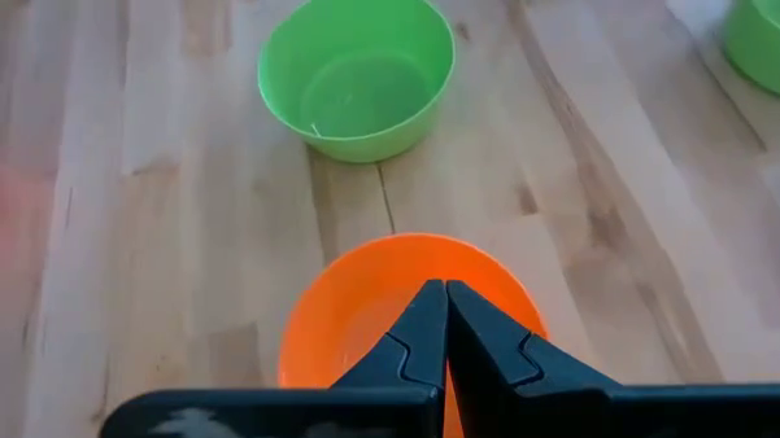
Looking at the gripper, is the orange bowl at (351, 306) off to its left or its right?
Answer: It's left for the orange bowl at (351, 306).
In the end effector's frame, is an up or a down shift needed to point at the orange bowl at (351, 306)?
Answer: Shift down.
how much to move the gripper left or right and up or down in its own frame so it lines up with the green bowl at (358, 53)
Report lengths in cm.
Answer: The gripper should go 5.0 cm to the left and 6.8 cm up.
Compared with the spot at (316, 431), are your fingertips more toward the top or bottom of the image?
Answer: The fingertips are closer to the top edge than the spot at (316, 431).
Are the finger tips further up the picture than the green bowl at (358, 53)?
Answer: No.
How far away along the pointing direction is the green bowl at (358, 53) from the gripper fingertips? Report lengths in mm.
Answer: The green bowl at (358, 53) is 231 mm ahead.
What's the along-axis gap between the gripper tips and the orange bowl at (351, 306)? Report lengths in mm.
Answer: 92 mm in the pointing direction.
